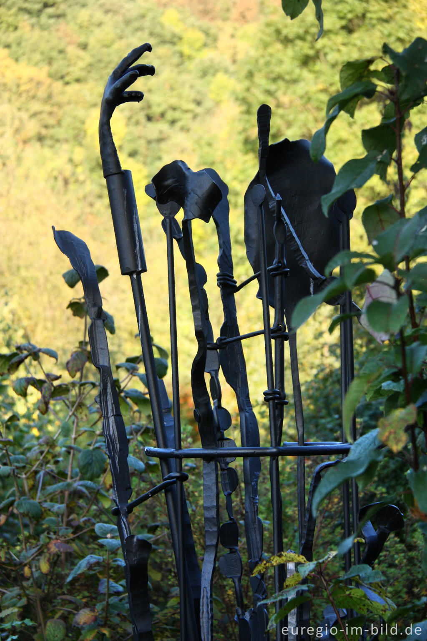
Where along the depth axis is the horizontal metal bar at (250, 452), counting from the camera? Use a full sentence. The distance between the camera and the horizontal metal bar at (250, 452) comes out to 1.42 m.
What is the longest dimension of the horizontal metal bar at (250, 452)? Use a full sentence. Tip to tip, the horizontal metal bar at (250, 452) measures about 0.31 m.
Need the sculpted hand at (118, 99)'s length. Use a full sentence. The length of the sculpted hand at (118, 99) is about 0.22 m.
Please report the distance between the lens and the metal rod at (344, 391). Use a full sentence. Relative to the camera, the metal rod at (344, 391) sits at a depth of 1.62 m.
